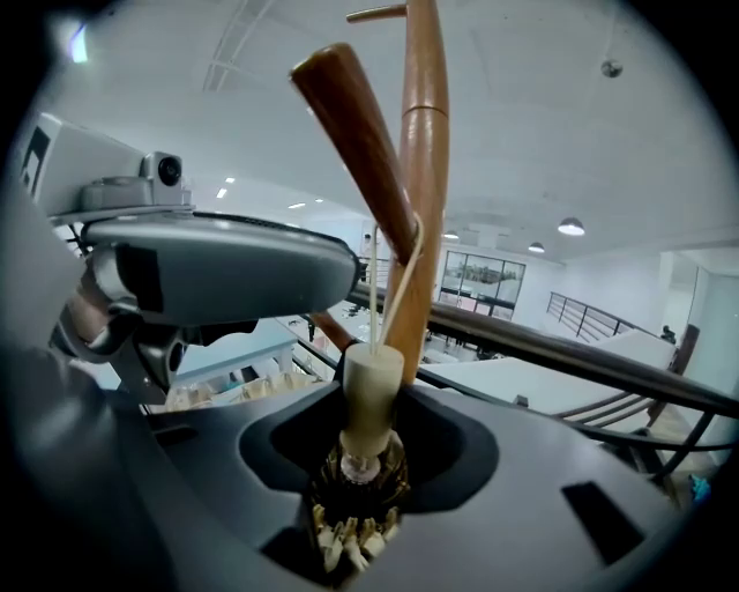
Question: If you stretched a string from the peg located at [358, 139] straight to pixel [346, 285], how long would it be?
Answer: 47 mm.

Question: i need the depth for the peg located at [358, 139]
Answer: 37 mm.

Question: What depth would a depth sensor at the camera report for pixel [487, 197]?
Answer: 3528 mm.

Question: Give the 3D distance separating pixel [278, 411] and the folded beige umbrella located at [373, 399].
Answer: 50 mm.

